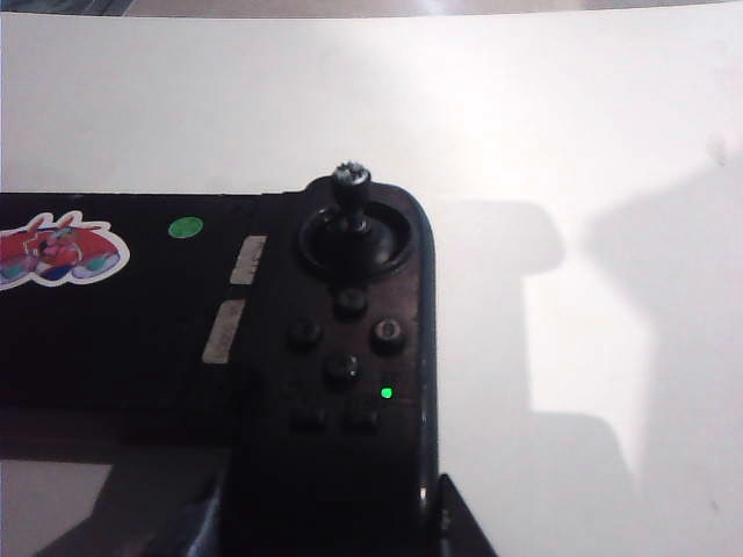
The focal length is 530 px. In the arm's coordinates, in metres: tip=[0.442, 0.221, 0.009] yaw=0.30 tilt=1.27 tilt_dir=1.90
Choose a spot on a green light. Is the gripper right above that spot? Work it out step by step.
Green light: pixel (387, 393)
Going straight down, the gripper lands at: (328, 482)
Error right in the image ≈ 0.011 m
Error up in the image ≈ 0.014 m
Image right, in the arm's axes = (cos(yaw), sin(yaw)) = (cos(0.30), sin(0.30)) = (0.955, 0.296)
Image up, in the arm's axes = (-sin(yaw), cos(yaw)) = (-0.296, 0.955)
Move = error right · image right + error up · image up = 0.011 · (0.955, 0.296) + 0.014 · (-0.296, 0.955) = (0.006, 0.017) m
Target = tip + move = (0.442, 0.221) + (0.006, 0.017) = (0.448, 0.238) m
Distance to move = √(0.006² + 0.017²) = 0.018 m
Lined up (within 0.02 m)? 0.018 < 0.02, so yes
